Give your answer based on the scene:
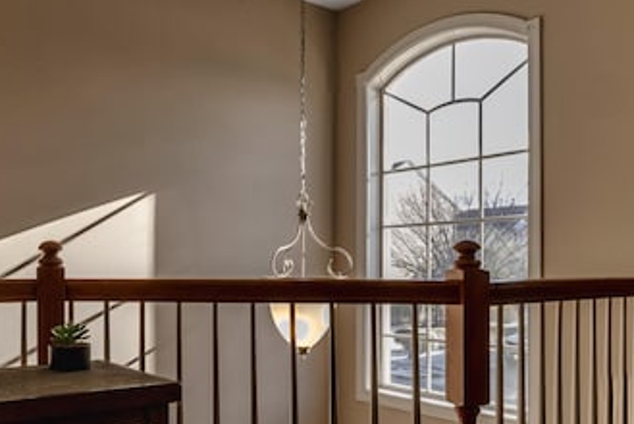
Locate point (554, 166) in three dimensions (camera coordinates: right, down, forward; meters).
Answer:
(1.06, -0.20, 3.04)

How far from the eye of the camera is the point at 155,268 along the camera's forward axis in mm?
3434

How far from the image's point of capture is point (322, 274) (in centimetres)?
415

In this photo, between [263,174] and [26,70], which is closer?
[26,70]

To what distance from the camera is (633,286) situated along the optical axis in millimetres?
2120

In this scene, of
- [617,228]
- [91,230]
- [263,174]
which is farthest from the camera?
[263,174]

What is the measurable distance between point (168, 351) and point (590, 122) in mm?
2236

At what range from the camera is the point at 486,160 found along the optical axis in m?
3.50

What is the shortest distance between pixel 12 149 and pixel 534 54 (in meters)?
2.35

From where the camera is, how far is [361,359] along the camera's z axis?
403 cm

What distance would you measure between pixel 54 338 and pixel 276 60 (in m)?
2.75

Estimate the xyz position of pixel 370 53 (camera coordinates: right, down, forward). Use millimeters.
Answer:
(318, -903, 4064)

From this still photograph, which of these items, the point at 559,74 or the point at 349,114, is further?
the point at 349,114

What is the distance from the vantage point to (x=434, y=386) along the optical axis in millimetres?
3638

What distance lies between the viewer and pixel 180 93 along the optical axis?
3.63 metres

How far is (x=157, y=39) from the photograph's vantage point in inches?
141

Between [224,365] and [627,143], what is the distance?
2218 mm

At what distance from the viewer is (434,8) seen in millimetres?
3711

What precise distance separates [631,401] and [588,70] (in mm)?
1390

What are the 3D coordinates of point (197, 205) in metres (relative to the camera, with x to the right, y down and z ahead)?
(-0.61, -0.03, 3.64)

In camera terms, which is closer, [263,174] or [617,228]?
[617,228]

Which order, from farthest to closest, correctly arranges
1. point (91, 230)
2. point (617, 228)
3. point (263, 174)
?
point (263, 174) > point (91, 230) > point (617, 228)

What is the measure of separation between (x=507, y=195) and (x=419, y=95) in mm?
858
